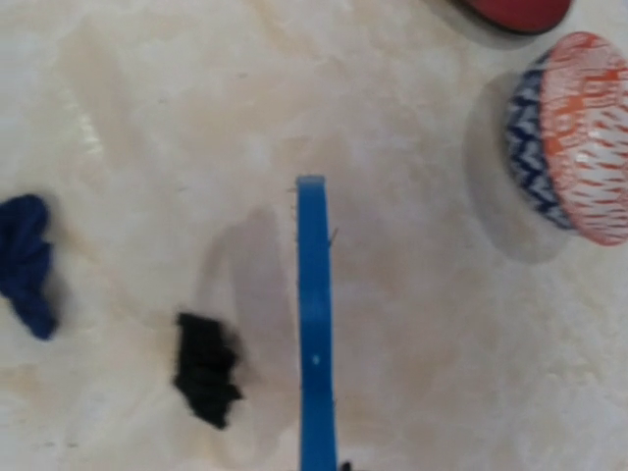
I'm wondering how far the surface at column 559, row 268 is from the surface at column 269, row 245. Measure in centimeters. 20.6 centimeters
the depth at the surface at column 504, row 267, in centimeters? 28.6 centimeters
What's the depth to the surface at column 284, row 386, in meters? 0.222 meters
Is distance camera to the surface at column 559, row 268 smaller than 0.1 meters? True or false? False
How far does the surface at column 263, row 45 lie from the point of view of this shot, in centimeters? 21.8 centimeters
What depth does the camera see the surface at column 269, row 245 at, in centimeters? 21.9 centimeters
